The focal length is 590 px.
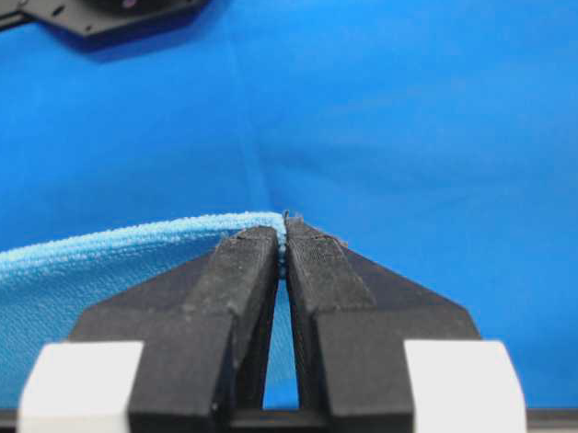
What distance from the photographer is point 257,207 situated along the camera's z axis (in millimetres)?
312

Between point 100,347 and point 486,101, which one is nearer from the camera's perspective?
point 100,347

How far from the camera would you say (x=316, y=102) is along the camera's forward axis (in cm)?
33.2

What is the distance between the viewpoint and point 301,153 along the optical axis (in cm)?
32.1

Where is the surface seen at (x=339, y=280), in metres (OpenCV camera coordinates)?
(0.009, 0.012, 0.108)

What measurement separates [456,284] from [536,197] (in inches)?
2.44

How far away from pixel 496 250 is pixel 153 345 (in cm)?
23.9

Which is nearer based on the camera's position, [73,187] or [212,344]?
[212,344]

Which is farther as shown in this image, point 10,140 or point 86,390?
point 10,140

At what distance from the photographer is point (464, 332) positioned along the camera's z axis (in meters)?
0.085

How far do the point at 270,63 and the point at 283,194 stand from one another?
0.282 ft

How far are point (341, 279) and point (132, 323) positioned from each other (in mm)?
40

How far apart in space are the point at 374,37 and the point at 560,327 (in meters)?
0.190

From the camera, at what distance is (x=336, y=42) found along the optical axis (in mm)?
347

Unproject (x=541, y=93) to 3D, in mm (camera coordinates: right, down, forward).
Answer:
(136, -67, 317)

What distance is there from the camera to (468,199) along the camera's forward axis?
0.298m

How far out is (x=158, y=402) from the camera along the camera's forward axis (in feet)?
0.224

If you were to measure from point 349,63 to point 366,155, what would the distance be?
0.201ft

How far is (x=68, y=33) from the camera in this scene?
37.4 cm

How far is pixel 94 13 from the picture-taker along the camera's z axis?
0.359 meters

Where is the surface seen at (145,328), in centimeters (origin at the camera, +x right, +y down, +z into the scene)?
(-2.1, 1.6, 8.4)
